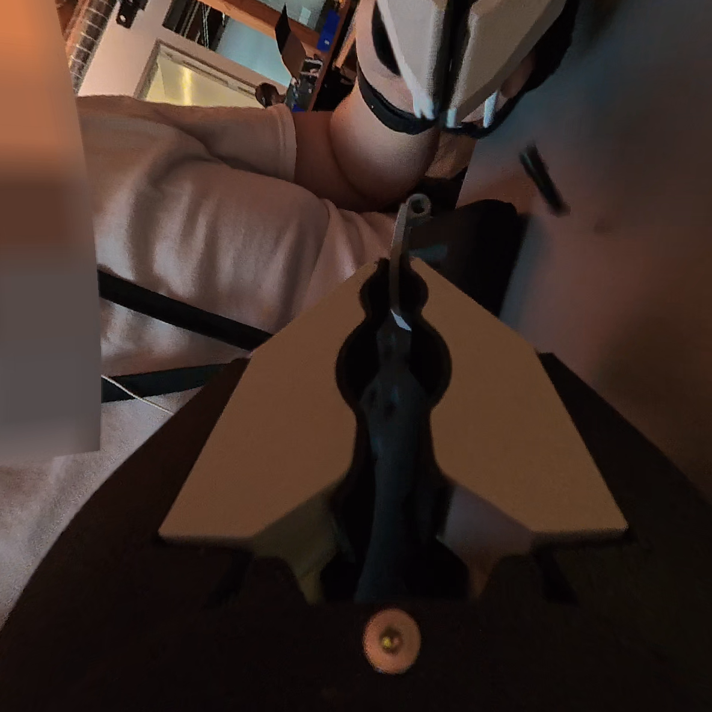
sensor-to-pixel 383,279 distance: 12.2 cm
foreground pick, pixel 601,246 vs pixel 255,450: Pixel 255,450
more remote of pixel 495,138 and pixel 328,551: Pixel 495,138
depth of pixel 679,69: 12.2 cm
